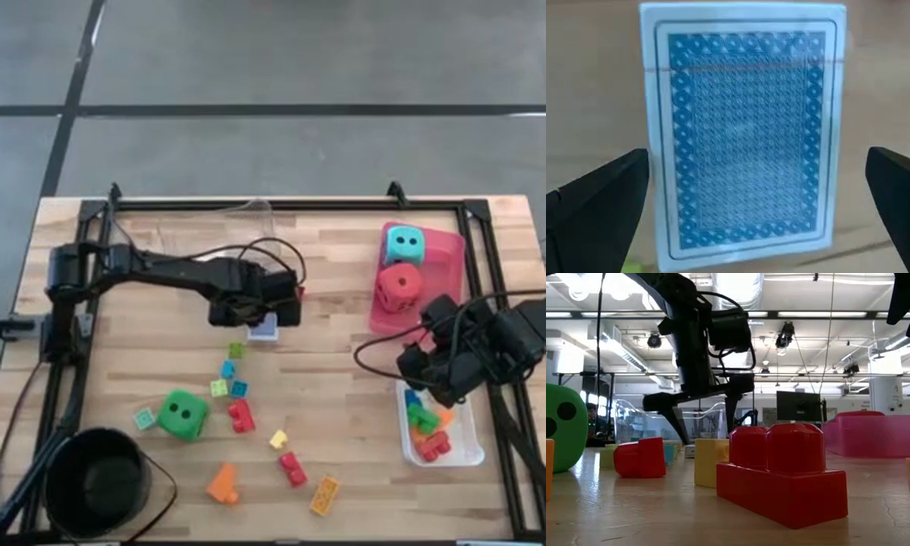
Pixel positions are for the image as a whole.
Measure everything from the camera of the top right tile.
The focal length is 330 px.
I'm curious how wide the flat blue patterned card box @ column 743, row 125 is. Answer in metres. 0.066 m
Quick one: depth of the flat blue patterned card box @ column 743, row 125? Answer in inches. 4.3 in
